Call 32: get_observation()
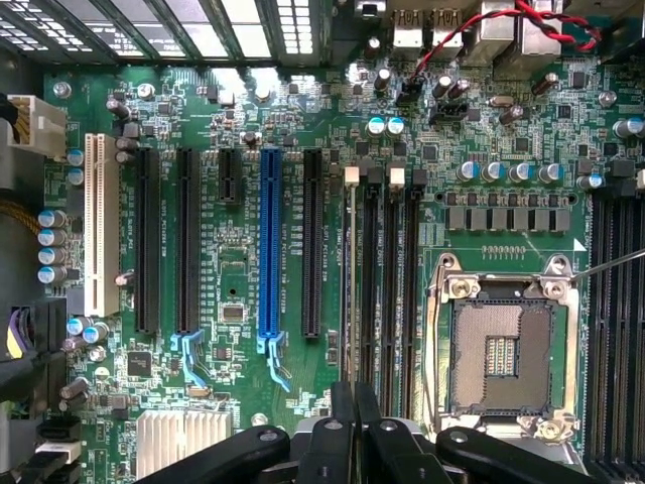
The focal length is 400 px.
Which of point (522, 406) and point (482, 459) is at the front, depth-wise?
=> point (482, 459)
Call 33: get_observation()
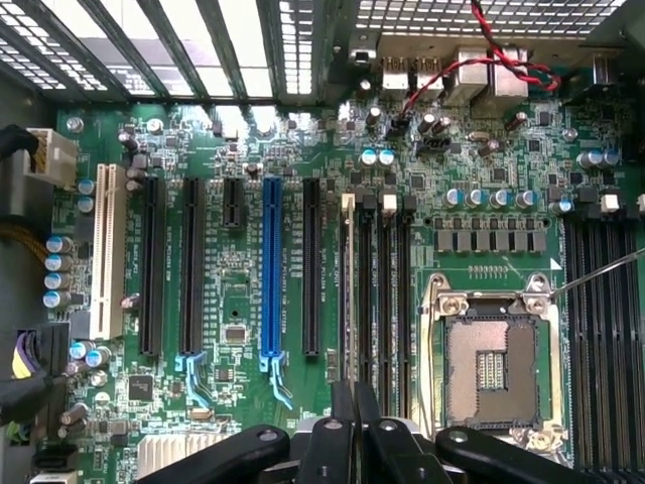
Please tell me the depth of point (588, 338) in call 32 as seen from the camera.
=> about 19.9 cm
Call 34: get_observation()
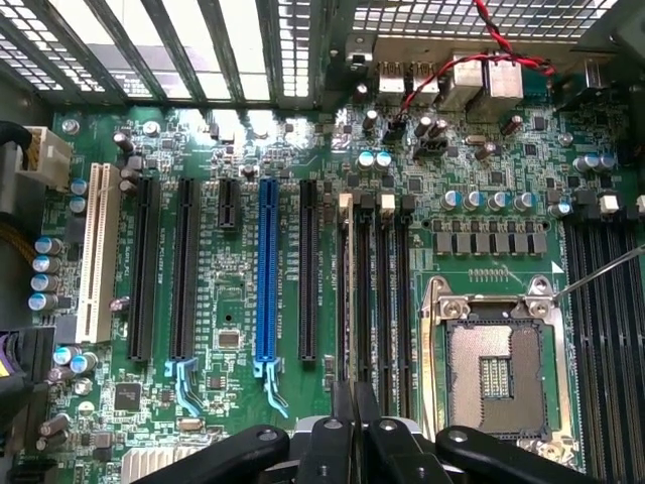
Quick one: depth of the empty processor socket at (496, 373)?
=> about 20.1 cm
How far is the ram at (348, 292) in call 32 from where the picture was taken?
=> about 19.8 cm
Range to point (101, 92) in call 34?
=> about 20.0 cm
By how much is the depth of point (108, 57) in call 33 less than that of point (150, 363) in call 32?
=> 2.6 cm
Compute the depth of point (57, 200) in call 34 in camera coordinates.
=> about 20.2 cm
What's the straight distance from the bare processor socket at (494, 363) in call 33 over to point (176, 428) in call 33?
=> about 16.9 cm
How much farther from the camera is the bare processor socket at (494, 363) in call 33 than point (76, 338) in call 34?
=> 3.0 cm
